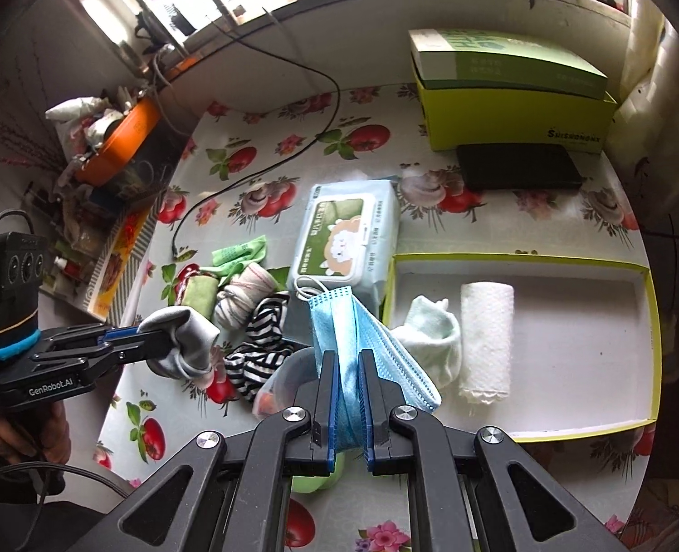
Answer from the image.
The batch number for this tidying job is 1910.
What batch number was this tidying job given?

The batch number is 1910.

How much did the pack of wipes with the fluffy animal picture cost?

I can't tell its price from the photo.

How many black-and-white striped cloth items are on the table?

Just one.

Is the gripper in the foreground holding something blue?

Yes, it has a light blue face mask between its jaws.

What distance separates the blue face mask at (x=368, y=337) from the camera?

14 centimeters

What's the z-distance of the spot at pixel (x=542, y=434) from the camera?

16 centimeters

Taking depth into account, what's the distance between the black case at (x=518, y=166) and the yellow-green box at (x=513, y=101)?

8 centimeters

